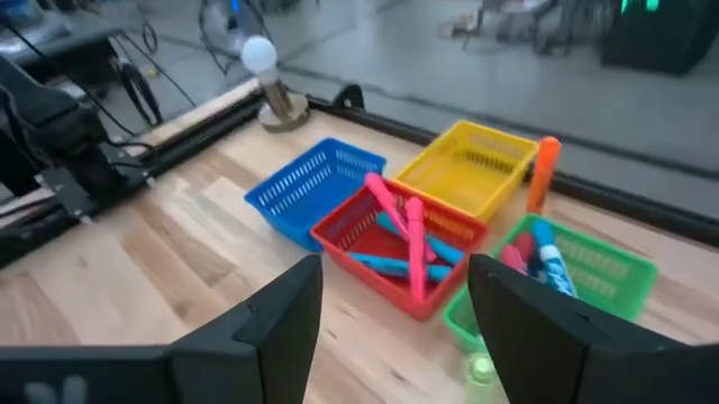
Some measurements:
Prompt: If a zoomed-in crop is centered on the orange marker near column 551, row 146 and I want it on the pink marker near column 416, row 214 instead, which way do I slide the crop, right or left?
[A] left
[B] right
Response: A

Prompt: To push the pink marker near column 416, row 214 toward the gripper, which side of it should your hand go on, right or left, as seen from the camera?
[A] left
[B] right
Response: B

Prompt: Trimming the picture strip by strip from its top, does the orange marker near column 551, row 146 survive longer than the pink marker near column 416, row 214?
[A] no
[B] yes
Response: A

